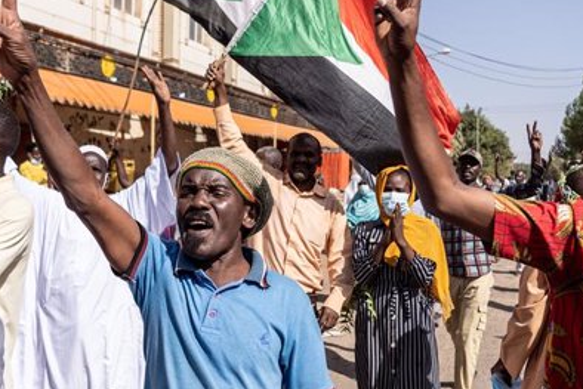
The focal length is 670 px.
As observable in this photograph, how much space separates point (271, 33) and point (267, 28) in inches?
1.5

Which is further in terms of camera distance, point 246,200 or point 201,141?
point 201,141

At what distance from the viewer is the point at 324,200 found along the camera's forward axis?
4.47 meters

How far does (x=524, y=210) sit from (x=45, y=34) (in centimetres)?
1376

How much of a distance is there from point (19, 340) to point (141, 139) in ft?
49.8

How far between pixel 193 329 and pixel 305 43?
2302 mm

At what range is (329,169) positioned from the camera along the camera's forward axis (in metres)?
26.2

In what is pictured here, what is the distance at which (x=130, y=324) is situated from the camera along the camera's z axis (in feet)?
11.3

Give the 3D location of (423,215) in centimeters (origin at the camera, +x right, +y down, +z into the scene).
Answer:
(86, 14, 450)

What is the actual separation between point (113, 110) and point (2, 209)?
12168mm

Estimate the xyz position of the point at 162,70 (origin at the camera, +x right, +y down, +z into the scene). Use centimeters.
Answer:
(-365, -350, 1877)

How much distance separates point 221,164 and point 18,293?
4.83ft

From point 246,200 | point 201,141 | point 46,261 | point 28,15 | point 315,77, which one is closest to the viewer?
point 246,200

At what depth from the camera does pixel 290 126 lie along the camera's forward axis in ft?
86.9

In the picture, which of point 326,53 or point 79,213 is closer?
point 79,213

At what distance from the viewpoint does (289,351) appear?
6.38ft

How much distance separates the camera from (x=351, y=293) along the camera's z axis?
13.5 feet

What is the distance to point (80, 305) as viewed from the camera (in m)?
3.20

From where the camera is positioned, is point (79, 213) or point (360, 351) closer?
point (79, 213)

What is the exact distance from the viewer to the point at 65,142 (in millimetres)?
1752

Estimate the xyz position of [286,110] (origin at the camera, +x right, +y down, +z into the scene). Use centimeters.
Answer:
(-23, -341, 2729)

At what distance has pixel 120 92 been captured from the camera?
49.9 ft

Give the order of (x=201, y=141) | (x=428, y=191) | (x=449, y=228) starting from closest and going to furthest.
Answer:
(x=428, y=191), (x=449, y=228), (x=201, y=141)
